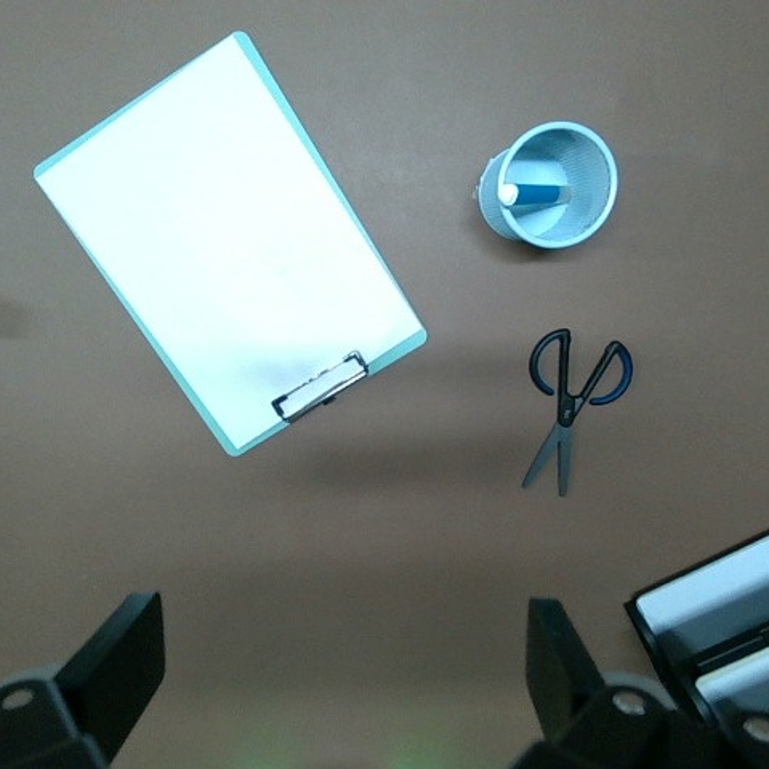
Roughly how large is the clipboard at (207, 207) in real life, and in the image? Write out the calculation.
Real span ≈ 30.8 cm
Edges: (136, 99), (334, 397)
Apparent span = √((334 - 136)² + (397 - 99)²) = 358 px
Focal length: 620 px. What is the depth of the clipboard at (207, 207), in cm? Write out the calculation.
Distance = focal length × real span / apparent span = 620 × 30.8 / 358 = 53.3 cm
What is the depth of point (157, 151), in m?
0.535
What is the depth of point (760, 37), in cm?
53.0
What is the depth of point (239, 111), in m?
0.530
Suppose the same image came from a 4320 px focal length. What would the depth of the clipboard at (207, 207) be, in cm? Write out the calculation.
Distance = focal length × real span / apparent span = 4320 × 30.8 / 358 = 371.7 cm
